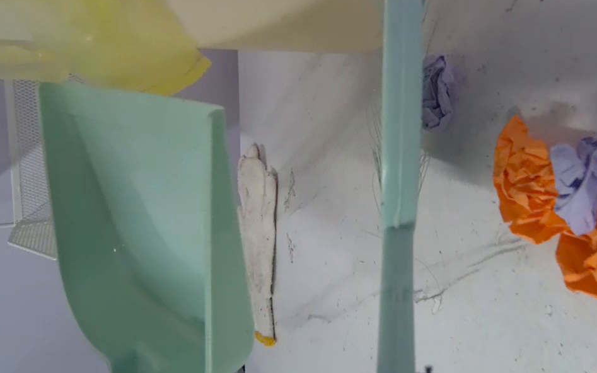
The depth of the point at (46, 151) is 256 millimetres.
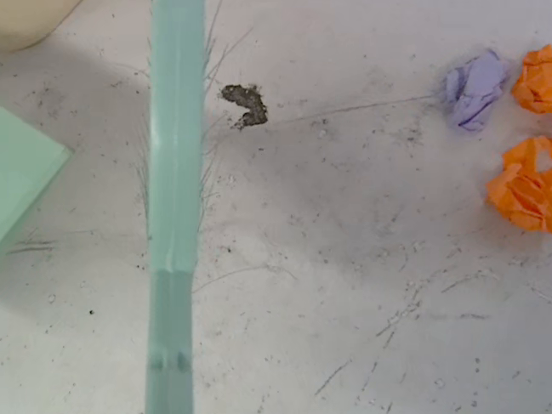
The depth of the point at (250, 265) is 292 millimetres.
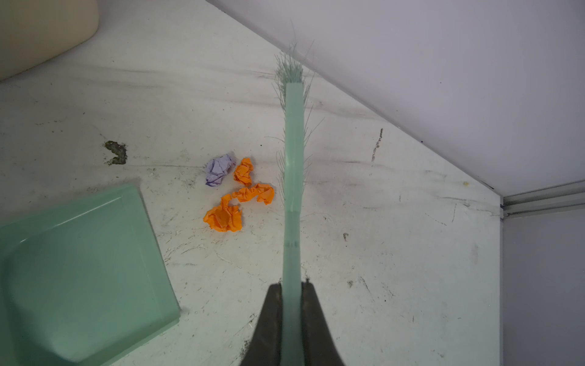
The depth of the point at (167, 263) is 221 millimetres.
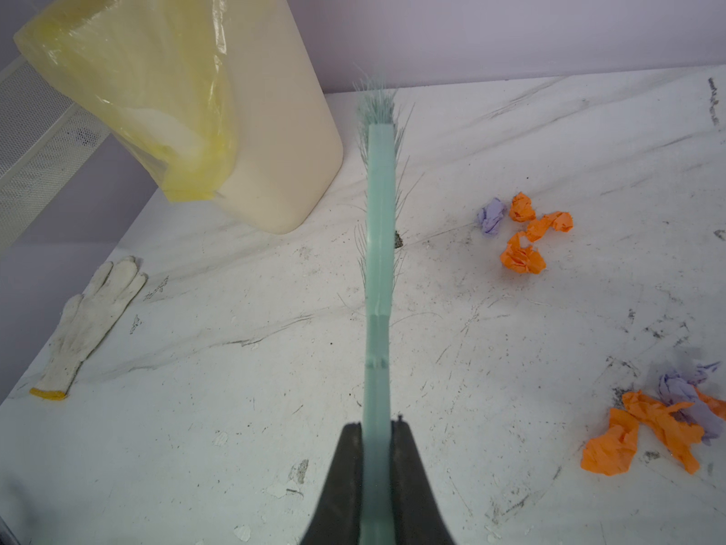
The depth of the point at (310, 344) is 350 millimetres.
